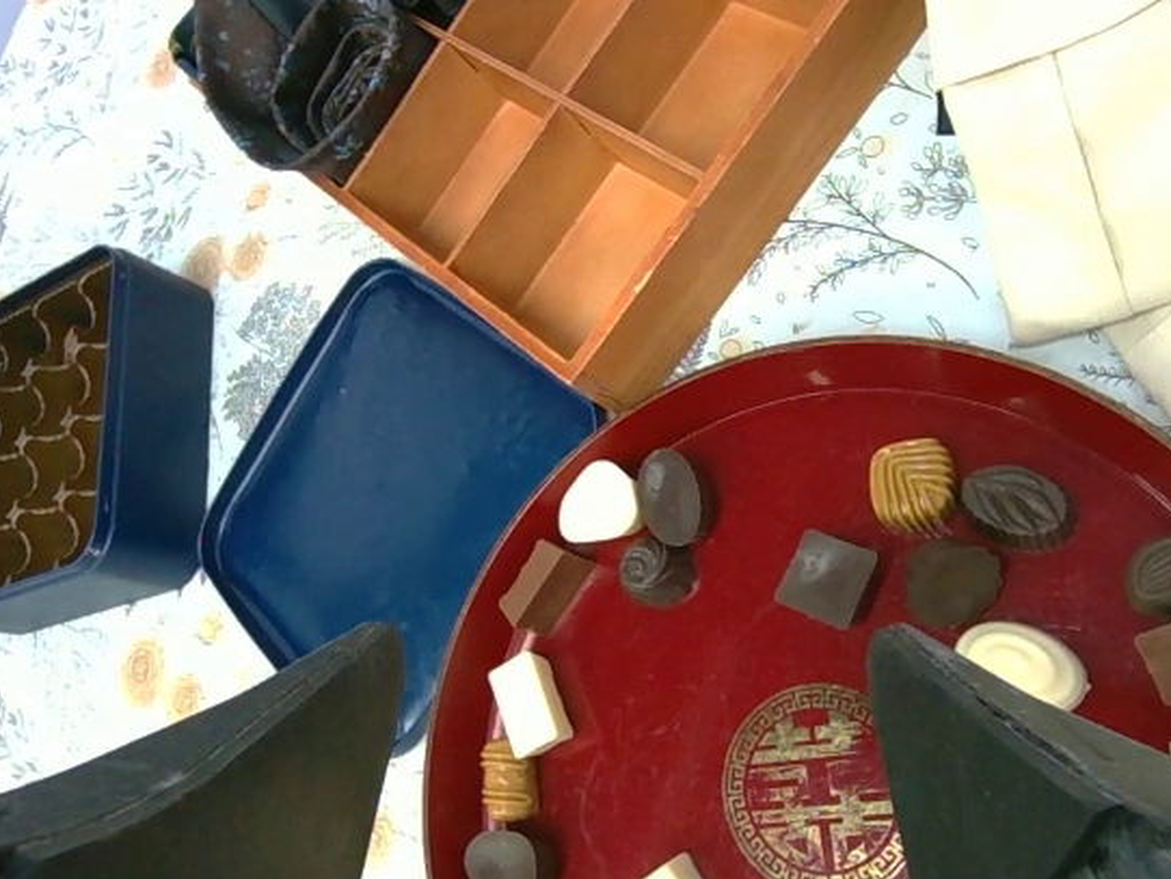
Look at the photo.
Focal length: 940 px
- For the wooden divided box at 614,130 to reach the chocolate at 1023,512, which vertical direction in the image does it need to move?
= down
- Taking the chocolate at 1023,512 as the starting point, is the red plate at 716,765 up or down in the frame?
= down
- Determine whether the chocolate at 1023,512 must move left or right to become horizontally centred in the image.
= left
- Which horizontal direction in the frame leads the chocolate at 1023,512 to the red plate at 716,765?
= left
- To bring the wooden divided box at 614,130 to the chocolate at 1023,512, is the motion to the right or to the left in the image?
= right
